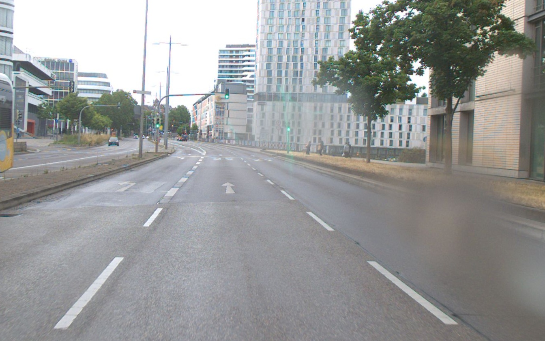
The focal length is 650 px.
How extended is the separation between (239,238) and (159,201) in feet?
20.2

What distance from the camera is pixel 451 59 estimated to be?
26984 mm

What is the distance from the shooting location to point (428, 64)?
28.0 metres

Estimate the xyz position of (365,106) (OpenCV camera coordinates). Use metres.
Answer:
(6.04, -4.01, 43.03)

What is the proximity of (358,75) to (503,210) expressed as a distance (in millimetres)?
33248

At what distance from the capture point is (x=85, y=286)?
695 cm

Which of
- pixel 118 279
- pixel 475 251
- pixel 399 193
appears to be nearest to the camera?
pixel 118 279

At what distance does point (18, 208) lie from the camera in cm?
1388

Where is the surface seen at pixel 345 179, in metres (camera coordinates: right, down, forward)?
(3.06, 0.36, 27.84)

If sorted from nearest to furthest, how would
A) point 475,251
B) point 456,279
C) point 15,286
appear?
point 15,286 < point 456,279 < point 475,251

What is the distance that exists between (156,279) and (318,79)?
123 feet

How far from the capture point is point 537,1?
1292 inches

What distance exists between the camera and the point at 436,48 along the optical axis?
96.2 feet

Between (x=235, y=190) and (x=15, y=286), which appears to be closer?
(x=15, y=286)

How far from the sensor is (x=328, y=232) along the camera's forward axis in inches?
449

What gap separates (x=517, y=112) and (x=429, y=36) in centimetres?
926

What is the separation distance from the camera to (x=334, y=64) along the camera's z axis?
43.9m

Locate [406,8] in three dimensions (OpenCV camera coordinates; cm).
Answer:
(573, -663, 2822)

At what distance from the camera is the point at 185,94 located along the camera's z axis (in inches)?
2397

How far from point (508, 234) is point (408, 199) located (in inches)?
277

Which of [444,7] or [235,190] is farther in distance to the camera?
[444,7]

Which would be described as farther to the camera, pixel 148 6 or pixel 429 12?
pixel 148 6

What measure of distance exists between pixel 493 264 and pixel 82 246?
5689mm
